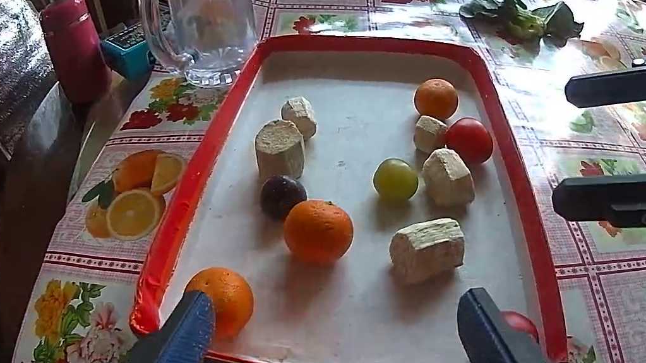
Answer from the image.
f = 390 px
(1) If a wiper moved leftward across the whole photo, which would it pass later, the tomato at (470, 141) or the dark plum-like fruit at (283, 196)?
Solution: the dark plum-like fruit
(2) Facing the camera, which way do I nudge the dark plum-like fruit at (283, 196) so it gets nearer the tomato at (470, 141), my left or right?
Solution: left
